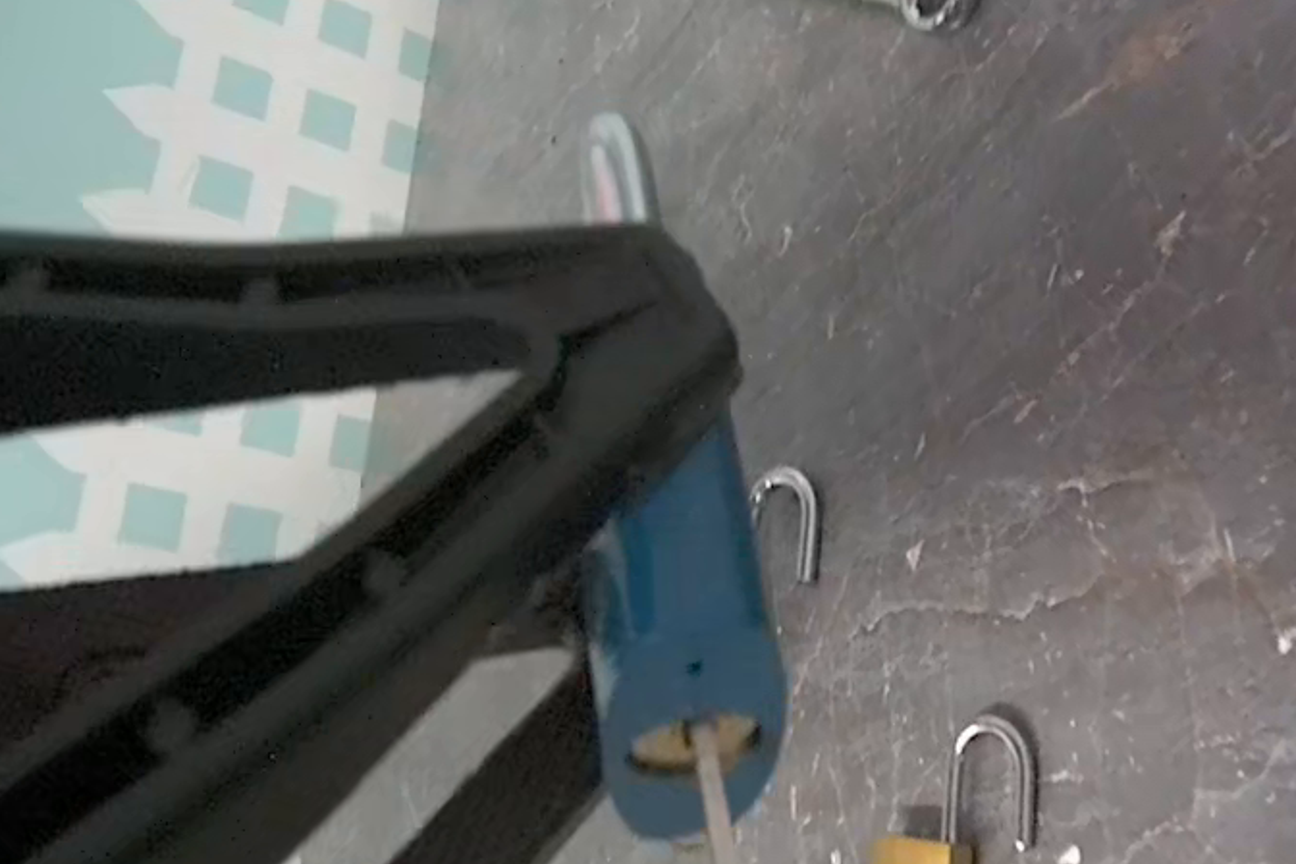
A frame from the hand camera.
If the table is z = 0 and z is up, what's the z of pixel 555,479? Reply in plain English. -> Relative to the table, the height of pixel 555,479 is 152 mm.
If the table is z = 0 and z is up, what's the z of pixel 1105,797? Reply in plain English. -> Pixel 1105,797 is 0 mm above the table.
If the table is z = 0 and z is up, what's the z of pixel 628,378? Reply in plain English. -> Measured up from the table, pixel 628,378 is at 147 mm.
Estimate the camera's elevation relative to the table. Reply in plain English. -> The camera is 188 mm above the table.
